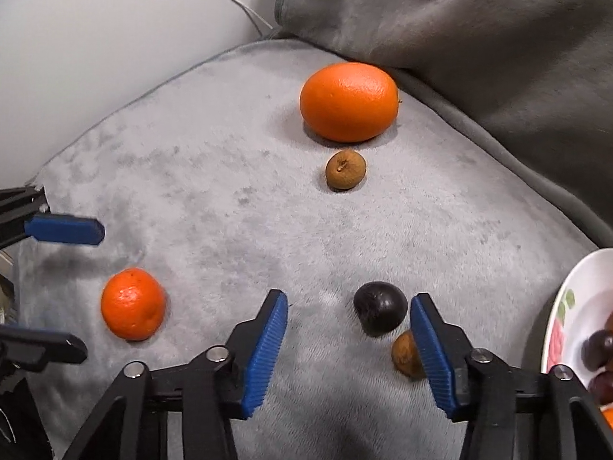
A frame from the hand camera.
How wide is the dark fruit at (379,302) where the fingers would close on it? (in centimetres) Close to 2.5 cm.
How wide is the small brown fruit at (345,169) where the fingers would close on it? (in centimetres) Close to 2.6 cm.
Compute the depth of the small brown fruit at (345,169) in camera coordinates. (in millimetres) About 185 mm from the camera.
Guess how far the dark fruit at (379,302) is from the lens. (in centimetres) Looks like 13.5 cm.
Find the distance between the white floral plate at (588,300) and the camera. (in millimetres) Maybe 132 mm.
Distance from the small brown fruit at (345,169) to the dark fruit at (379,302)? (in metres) Just about 0.089 m.
